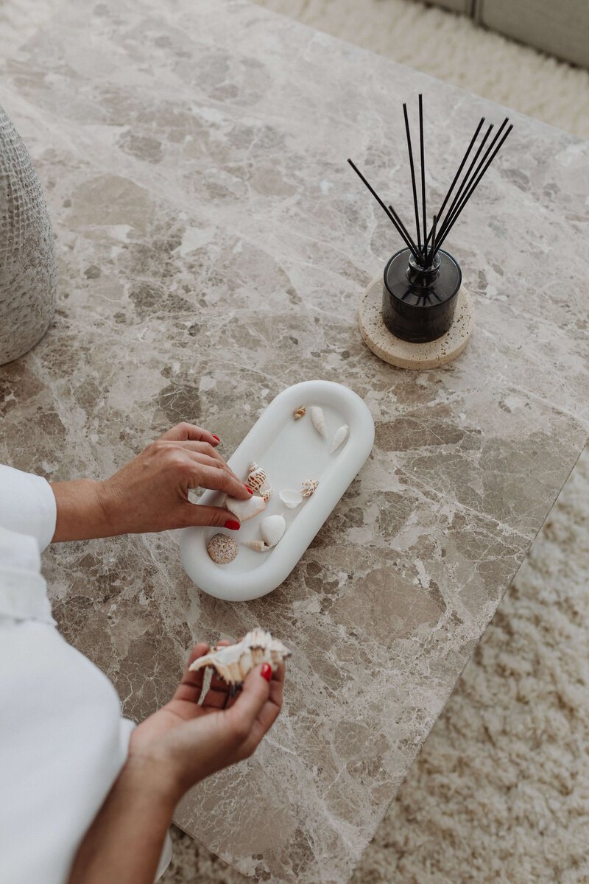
Q1. depth check: the seashell located at (243,657) vs the travertine coaster, which is farther
A1. travertine coaster

Q2. Tell me if the travertine coaster would slide into a 0.05 metres opening without touching the sides. Return a boolean.
A2. false

Q3. The black reed stick located at (423,178): how wide (meters)? Number only.
A3. 0.003

Q4. Find the real distance, not the image one, between the seashell located at (243,657) and the travertine coaster located at (406,348). Report lengths in meters. Number only.
A4. 0.360

Q5. Bigger object, the seashell located at (243,657) or the white oval tray? answer pls
A5. white oval tray

Q6. I'm wondering whether the white oval tray is less wide than 0.04 metres. Return a boolean.
A6. false

Q7. What's the distance from my viewpoint to the white oval tray (meters)? Number only.
A7. 0.879

